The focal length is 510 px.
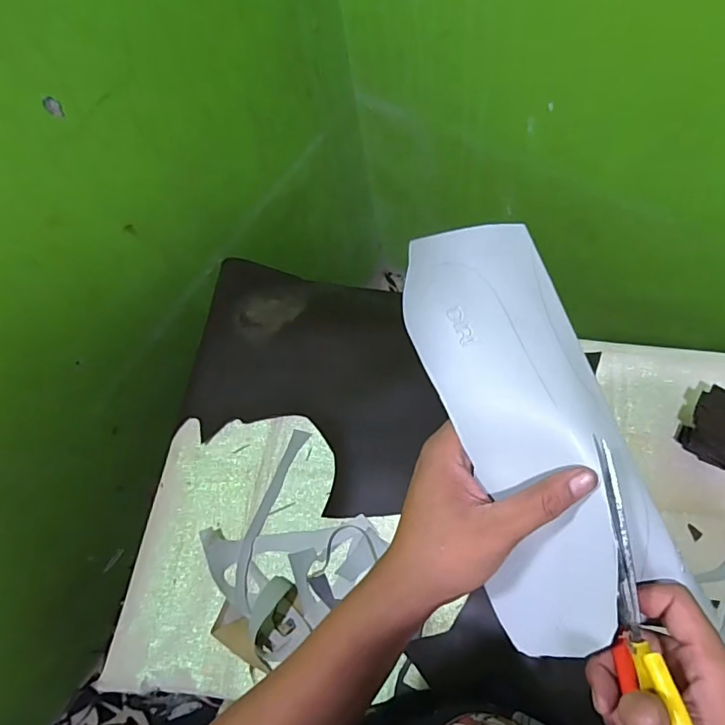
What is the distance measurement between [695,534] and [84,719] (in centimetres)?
150.4

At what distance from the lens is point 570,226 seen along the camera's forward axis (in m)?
1.148

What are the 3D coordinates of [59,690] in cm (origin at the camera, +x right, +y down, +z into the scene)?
(-71.4, 78.6, 121.5)

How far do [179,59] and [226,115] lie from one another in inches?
5.18

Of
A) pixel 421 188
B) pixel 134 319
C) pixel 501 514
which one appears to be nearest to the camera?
pixel 501 514

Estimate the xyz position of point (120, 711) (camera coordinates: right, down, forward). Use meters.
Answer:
(-0.614, 0.897, 1.280)

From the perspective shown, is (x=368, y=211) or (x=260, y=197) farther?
(x=368, y=211)

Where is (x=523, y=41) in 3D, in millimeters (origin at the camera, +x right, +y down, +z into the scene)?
(284, -538, 940)

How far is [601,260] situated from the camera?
1159mm

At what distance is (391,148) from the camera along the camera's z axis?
137.4 centimetres

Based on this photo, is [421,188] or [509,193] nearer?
[509,193]

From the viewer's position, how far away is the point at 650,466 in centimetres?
70.9

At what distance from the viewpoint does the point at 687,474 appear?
0.688 meters

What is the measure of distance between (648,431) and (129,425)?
0.978m

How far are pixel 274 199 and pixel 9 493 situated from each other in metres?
0.755

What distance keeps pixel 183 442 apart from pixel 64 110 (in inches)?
17.87

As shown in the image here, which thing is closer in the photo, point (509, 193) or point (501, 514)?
point (501, 514)

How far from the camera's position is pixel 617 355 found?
2.586 feet

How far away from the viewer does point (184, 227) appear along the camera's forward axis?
3.256ft

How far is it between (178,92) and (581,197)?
29.97 inches

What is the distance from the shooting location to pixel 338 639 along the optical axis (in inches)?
11.54

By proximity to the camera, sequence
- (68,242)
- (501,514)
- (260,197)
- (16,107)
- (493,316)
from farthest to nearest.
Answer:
(260,197), (68,242), (16,107), (493,316), (501,514)

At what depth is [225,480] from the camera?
79.2 centimetres
